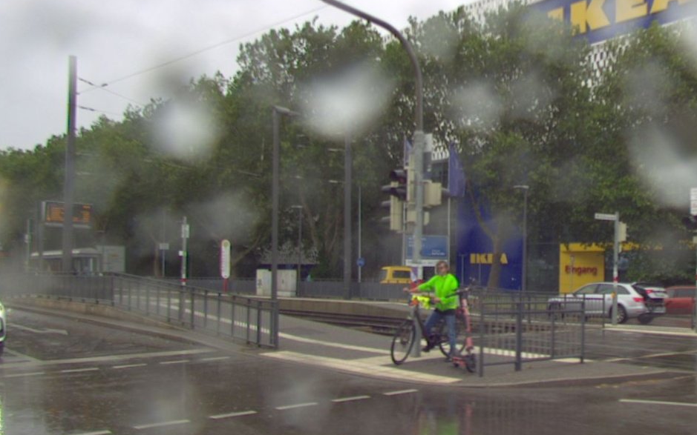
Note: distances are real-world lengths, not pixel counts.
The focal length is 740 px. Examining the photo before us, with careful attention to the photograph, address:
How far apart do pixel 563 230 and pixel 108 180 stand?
39.9 m

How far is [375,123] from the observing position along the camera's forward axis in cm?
5879

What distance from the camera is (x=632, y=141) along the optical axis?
135ft

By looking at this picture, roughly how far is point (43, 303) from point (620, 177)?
105ft

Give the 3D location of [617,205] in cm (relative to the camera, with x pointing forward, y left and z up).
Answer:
(3943, -1491, 71)

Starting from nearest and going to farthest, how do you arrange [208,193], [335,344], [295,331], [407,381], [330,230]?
[407,381] → [335,344] → [295,331] → [330,230] → [208,193]

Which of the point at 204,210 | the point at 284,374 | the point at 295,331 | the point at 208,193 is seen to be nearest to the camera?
the point at 284,374

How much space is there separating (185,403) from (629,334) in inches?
440

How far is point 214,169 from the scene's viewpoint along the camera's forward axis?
186 feet

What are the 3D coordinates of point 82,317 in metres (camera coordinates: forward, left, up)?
(24.04, 7.92, -3.00)

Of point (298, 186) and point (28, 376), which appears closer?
point (28, 376)

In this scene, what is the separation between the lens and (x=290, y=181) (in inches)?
2044

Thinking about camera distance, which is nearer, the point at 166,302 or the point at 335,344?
the point at 335,344

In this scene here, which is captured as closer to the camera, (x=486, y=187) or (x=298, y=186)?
(x=486, y=187)

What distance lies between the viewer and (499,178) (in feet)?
159

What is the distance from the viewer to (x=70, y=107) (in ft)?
93.9

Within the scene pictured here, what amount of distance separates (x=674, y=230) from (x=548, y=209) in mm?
10985

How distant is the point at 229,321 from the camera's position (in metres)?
16.1

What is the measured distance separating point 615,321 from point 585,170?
2693cm

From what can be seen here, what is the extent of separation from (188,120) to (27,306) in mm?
48066

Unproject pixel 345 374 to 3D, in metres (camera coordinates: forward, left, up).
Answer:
(11.15, 0.03, -2.29)

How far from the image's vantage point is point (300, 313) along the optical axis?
3263cm

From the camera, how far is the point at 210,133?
57.5m
